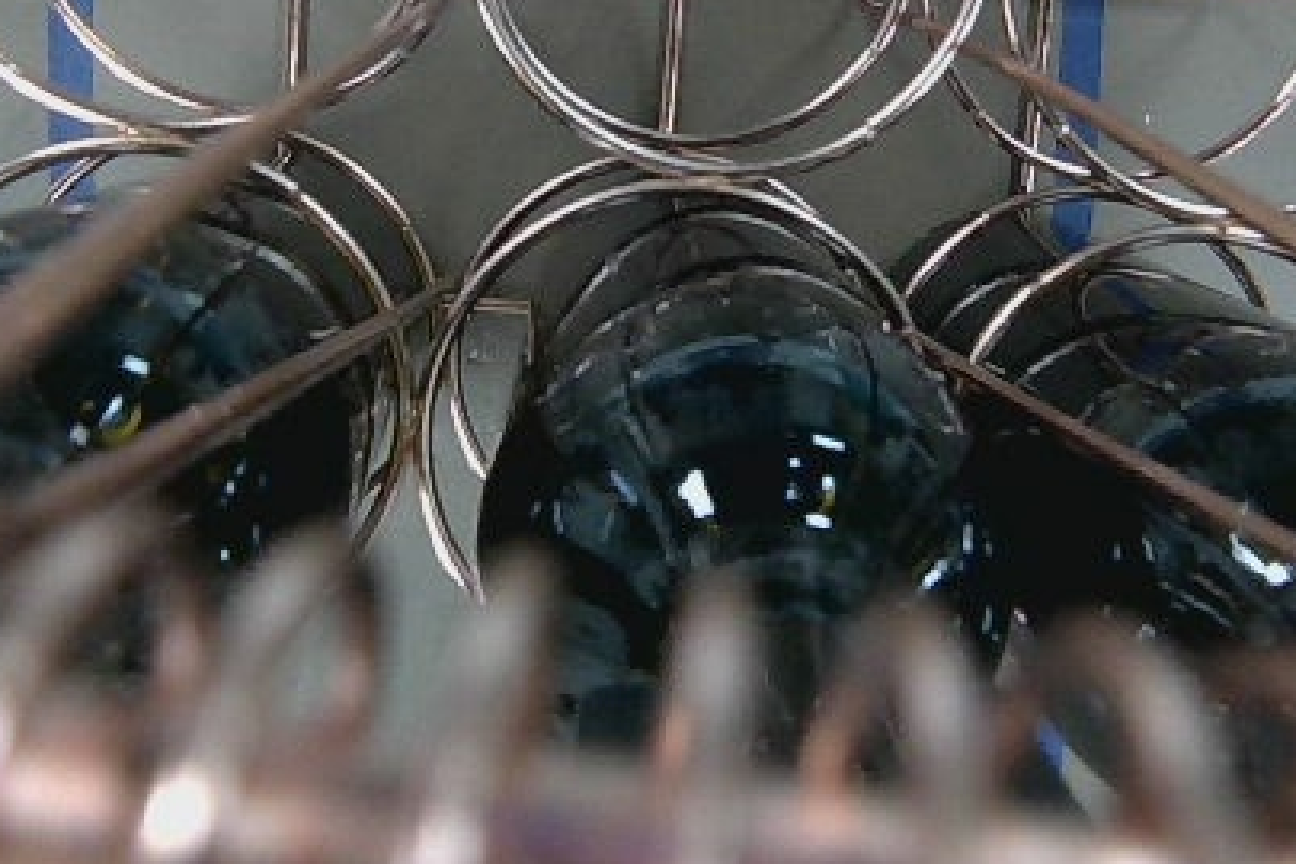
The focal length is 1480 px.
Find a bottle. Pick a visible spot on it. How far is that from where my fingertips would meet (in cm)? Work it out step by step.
Where the fingertips would meet: at (801, 776), depth: about 16.0 cm
Bottle: at (728, 408), depth: about 18.9 cm
Forward = object depth - fingertip depth = 18.9 - 16.0 = 2.9 cm
Right of the fingertips: about -0.7 cm
Down from the fingertips: about -3.6 cm
Distance = sqrt(forward^2 + right^2 + down^2) = sqrt(2.9^2 + (-0.7)^2 + (-3.6)^2) = 4.7 cm
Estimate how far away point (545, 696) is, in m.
0.19
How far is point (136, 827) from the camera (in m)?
0.11
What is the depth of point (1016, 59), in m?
0.34
